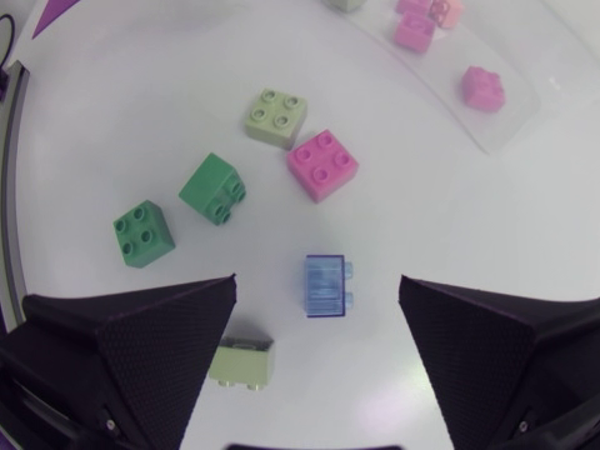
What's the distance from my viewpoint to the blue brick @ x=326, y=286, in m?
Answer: 0.140
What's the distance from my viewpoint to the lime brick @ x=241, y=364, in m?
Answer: 0.129
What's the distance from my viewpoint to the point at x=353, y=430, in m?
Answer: 0.147
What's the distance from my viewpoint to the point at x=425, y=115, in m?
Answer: 0.193
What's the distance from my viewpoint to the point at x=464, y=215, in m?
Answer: 0.176
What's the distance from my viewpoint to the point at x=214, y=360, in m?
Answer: 0.130
